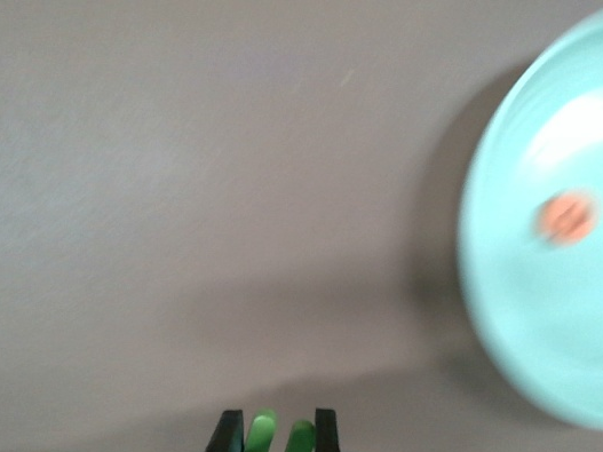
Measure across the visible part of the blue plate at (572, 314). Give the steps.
Real size ≈ 18.0 cm
Edges: (565, 34), (565, 419)
Apparent size = 419 - 34 = 385 px
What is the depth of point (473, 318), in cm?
22.7
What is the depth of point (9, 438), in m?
0.203
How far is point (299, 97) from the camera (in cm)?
20.6
